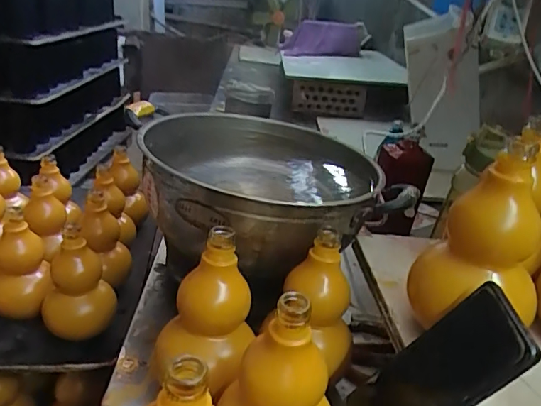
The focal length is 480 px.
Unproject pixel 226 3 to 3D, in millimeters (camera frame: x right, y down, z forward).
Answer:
(-234, -1066, 2560)

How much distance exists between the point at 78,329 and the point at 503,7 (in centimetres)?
76.7

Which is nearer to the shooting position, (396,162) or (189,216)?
(189,216)

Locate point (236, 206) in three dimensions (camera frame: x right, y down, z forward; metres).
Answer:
(-0.035, 0.004, 0.484)

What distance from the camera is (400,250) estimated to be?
544mm

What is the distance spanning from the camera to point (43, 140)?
1.746 metres

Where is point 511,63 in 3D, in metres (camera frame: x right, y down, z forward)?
(0.585, -0.338, 1.159)

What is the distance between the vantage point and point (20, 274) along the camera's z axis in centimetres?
69.7

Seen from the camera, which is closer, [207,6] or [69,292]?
[69,292]

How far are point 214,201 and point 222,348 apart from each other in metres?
0.145

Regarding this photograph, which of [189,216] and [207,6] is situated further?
[207,6]

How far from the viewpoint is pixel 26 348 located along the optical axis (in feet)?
2.252

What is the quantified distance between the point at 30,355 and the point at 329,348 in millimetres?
448

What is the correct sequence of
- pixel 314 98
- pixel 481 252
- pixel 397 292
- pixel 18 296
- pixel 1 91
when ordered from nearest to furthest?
pixel 481 252 → pixel 397 292 → pixel 18 296 → pixel 314 98 → pixel 1 91

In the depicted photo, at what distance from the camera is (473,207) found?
0.376 metres

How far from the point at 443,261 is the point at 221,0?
7.920 ft

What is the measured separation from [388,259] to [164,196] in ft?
0.842

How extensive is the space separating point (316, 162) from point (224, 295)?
1.149 feet

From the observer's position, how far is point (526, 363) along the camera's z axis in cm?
29.3

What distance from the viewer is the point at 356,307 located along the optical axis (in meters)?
0.675

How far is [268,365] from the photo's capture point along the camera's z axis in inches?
14.35

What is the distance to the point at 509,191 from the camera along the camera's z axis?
36.0 cm

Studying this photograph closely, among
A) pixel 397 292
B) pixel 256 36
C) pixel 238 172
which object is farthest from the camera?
pixel 256 36
